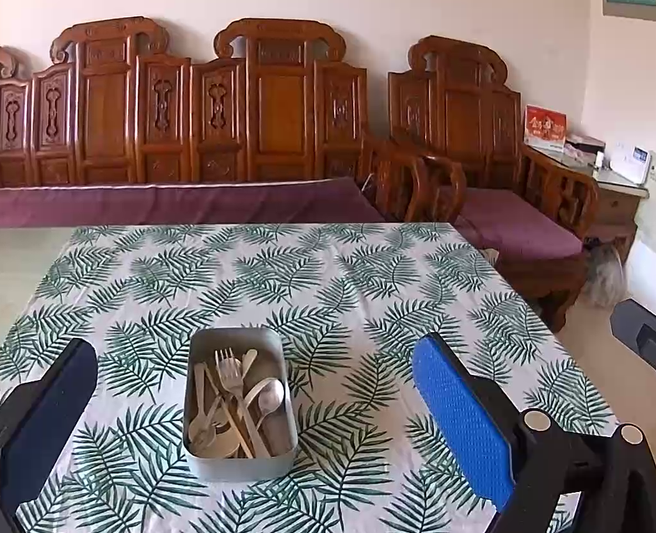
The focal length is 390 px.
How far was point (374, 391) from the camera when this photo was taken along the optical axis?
53.1cm

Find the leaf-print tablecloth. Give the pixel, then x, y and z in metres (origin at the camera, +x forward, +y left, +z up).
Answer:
[385, 305], at (0.704, -0.105, -0.071)

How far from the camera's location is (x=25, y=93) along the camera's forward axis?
1167mm

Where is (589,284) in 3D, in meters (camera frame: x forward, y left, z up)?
(1.629, -1.297, -0.119)

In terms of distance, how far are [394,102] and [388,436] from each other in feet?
4.60

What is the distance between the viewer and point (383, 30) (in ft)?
4.70

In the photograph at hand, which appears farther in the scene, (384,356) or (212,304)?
(212,304)

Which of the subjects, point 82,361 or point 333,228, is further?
point 333,228

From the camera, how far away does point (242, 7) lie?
4.205 feet

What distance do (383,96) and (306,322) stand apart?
1.26m

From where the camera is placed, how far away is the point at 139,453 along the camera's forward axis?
1.269 feet

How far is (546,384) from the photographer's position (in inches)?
21.81

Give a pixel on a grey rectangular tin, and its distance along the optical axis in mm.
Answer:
(238, 459), 357 mm

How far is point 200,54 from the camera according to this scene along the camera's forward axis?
52.70 inches

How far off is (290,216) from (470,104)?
1013 millimetres

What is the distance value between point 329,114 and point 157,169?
28.33 inches

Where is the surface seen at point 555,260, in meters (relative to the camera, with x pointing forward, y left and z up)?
(1.246, -0.825, 0.001)

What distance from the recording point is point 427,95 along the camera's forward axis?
60.84 inches

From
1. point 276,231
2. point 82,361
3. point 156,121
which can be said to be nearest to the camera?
point 82,361
